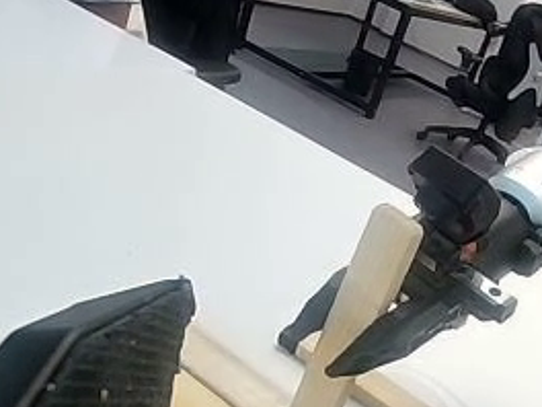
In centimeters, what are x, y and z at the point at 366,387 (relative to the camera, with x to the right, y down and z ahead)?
(6.0, 11.6, 37.9)

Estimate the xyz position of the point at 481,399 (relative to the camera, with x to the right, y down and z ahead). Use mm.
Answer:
(150, 140, 419)

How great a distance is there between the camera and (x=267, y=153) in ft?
2.317

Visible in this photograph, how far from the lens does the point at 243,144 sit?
702mm

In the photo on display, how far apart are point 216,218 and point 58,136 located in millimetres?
160

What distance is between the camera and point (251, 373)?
1.212 feet

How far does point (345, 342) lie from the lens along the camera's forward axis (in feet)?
0.967

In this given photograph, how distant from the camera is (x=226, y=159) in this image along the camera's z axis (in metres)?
0.651

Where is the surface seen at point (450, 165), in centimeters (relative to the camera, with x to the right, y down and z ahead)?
(8.4, -1.8, 28.2)

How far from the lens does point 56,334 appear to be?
0.237 ft

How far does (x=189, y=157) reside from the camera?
2.061ft

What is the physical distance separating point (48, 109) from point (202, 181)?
0.522 ft

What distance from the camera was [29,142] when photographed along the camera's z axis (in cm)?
55.4

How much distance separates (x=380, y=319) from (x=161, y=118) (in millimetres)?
461

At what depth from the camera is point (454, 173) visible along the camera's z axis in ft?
0.921

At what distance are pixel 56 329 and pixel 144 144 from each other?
558mm
